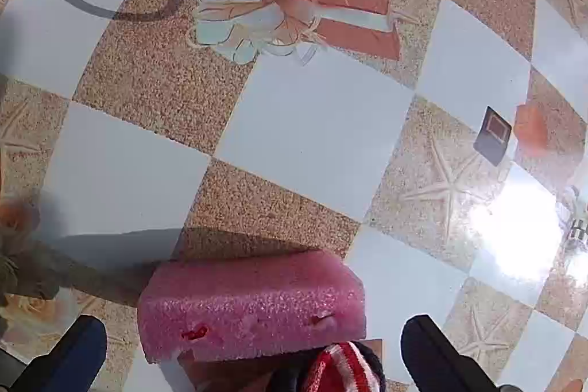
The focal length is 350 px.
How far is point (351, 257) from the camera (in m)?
0.14
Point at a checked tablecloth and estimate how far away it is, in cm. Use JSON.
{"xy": [320, 114], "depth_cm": 13.4}
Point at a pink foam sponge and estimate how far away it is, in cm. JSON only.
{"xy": [251, 306], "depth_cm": 9.8}
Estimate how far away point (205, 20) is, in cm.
12.7
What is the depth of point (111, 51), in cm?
12.5
